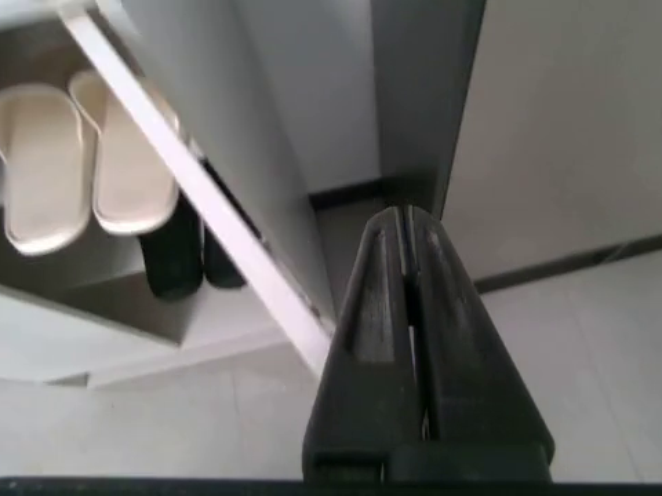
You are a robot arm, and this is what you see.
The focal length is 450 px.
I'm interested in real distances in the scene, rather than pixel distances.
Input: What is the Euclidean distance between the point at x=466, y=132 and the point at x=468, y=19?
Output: 12.0 cm
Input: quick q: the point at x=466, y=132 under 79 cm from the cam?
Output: yep
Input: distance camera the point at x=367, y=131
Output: 87.7 cm
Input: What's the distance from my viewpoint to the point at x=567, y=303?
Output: 99.2 cm
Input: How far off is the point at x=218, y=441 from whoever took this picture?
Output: 100.5 cm
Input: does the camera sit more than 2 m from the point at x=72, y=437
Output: nope
